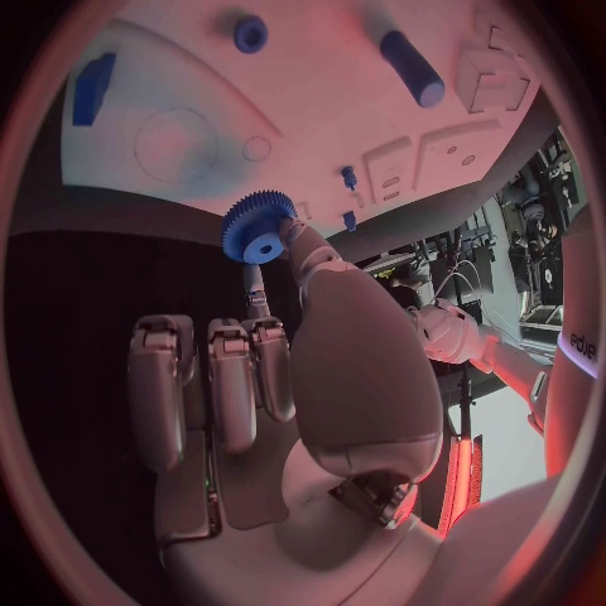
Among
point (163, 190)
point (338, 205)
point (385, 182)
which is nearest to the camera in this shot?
point (163, 190)

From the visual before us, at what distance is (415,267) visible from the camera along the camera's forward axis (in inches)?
51.82

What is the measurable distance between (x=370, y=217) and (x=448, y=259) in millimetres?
635

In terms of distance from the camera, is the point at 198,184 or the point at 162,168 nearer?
the point at 162,168

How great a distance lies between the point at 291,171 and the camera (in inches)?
5.84

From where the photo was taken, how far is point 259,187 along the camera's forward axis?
6.23 inches

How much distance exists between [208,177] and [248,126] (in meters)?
0.054

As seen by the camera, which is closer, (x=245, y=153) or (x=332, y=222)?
(x=245, y=153)

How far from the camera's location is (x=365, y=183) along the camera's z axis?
189 mm

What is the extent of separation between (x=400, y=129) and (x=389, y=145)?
20mm

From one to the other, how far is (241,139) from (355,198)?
0.178m

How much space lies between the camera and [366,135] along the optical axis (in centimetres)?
11.7

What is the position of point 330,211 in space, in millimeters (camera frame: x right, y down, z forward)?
(50, -113, 245)

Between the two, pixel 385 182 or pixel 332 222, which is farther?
pixel 332 222

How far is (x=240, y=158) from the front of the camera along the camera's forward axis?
117 mm

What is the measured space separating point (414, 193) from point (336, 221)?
0.467ft

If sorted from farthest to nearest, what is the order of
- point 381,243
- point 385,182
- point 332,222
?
point 381,243 > point 332,222 > point 385,182

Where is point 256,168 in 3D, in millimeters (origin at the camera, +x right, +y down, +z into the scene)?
(-37, -98, 133)

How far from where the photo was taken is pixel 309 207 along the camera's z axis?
0.696ft

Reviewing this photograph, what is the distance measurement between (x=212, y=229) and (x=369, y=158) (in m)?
0.205

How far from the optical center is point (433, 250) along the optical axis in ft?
3.485

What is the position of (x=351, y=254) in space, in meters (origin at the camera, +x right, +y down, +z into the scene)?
(0.179, -0.130, 0.540)

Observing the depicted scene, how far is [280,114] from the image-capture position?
81 millimetres
